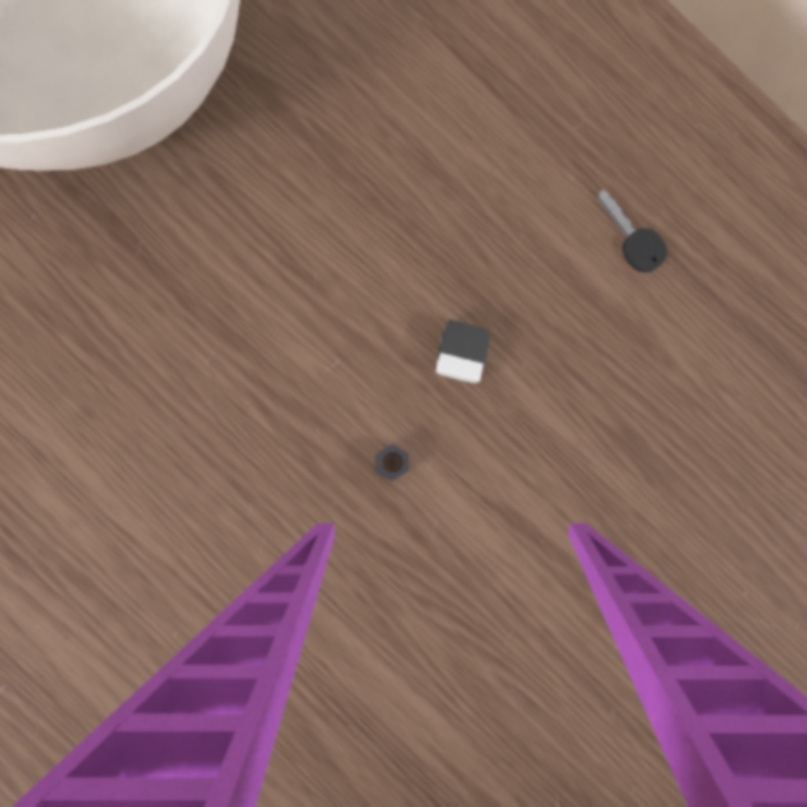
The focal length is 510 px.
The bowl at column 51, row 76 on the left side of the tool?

Yes.

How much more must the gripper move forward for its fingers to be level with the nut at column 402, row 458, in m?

0.109

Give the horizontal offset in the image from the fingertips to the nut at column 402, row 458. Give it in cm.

left: 2.0

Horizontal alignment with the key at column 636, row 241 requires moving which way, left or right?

right

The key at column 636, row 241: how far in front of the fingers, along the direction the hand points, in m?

0.185

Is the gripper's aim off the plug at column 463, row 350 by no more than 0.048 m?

Yes.

